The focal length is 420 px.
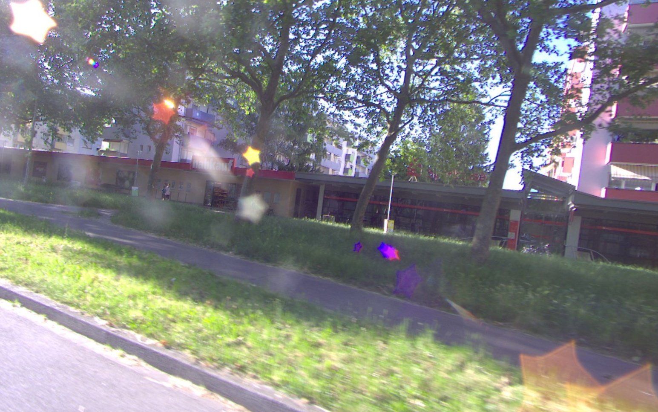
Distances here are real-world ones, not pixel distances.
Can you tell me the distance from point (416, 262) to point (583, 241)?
2193cm

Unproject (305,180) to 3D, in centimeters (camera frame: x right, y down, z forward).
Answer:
(-197, -196, 3347)

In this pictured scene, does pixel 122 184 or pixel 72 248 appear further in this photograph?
pixel 122 184

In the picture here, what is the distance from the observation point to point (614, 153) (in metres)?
27.2

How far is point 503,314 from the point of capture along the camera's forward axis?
6899mm

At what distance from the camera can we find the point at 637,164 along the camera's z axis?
27.2m

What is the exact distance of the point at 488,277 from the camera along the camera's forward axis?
9.04m

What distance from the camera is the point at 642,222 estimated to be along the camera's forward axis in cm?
2591

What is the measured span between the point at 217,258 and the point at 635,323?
24.3 ft

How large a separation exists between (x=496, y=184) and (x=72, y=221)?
12.3 metres

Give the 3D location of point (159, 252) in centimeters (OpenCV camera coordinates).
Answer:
(-364, 96, 876)

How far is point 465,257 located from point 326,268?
14.0ft

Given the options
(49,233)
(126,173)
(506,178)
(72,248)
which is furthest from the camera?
(126,173)

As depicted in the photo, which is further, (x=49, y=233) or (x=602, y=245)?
(x=602, y=245)

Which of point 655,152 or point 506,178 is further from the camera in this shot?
point 655,152

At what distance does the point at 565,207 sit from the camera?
28.2 m

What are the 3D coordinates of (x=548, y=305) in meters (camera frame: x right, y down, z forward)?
(3.73, 1.64, 7.43)

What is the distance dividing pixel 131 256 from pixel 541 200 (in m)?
33.0

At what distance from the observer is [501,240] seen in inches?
1100

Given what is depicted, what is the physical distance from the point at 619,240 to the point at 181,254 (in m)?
27.0

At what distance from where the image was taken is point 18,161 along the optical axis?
5430 cm

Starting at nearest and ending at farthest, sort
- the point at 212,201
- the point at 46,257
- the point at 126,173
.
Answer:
the point at 46,257 → the point at 212,201 → the point at 126,173

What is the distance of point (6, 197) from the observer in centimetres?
1807
